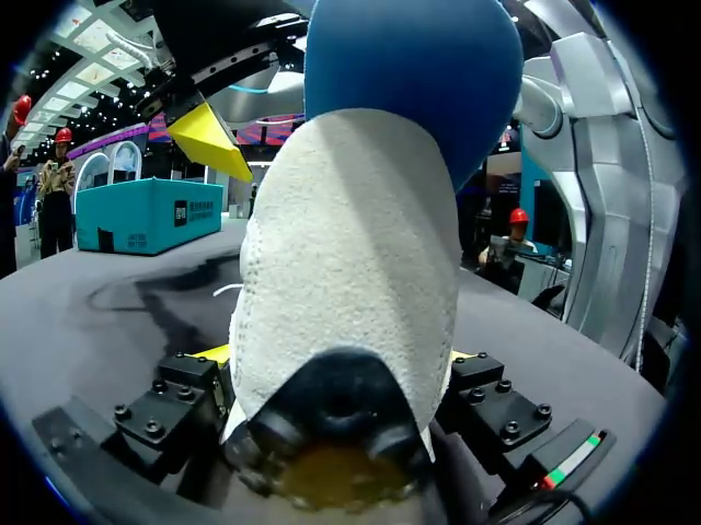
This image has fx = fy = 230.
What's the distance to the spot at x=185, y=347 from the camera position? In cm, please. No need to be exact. Approx. 13 centimetres
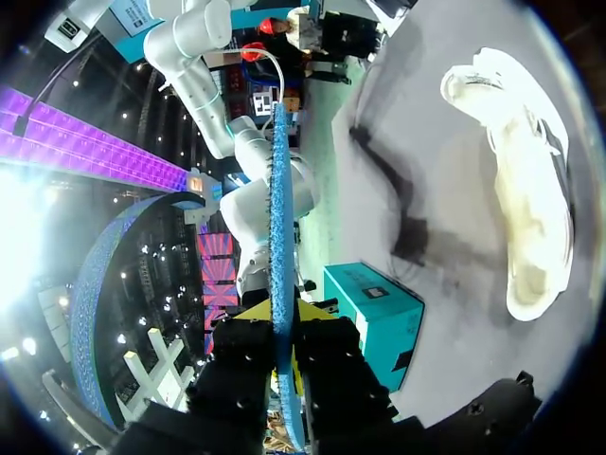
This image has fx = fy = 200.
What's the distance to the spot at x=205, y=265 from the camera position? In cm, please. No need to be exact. Approx. 604 centimetres
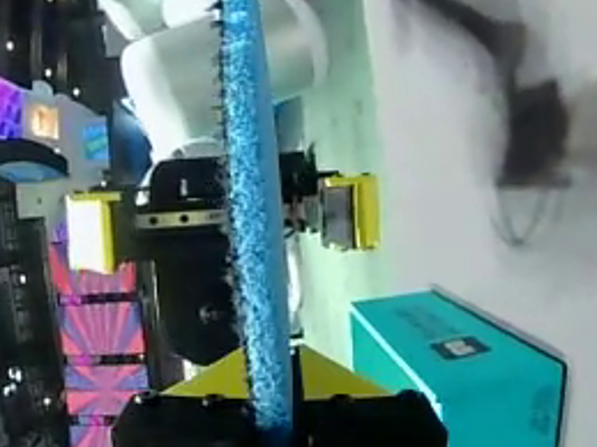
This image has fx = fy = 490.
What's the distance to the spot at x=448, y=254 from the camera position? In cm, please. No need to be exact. Approx. 70 centimetres
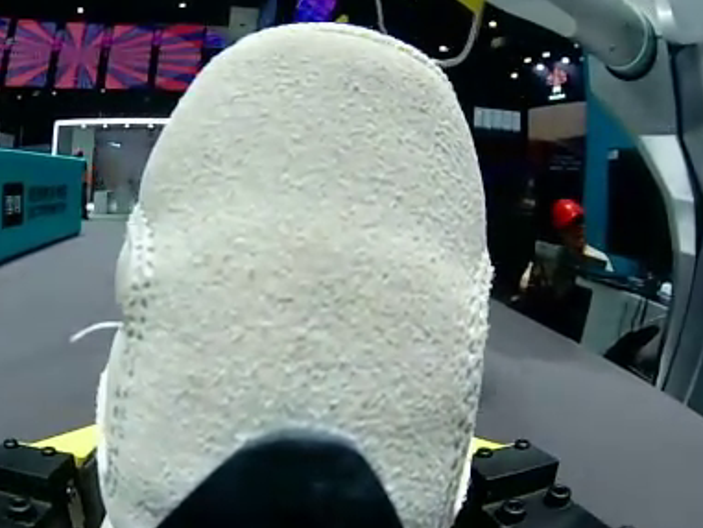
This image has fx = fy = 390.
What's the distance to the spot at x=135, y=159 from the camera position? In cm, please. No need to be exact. Approx. 464 centimetres
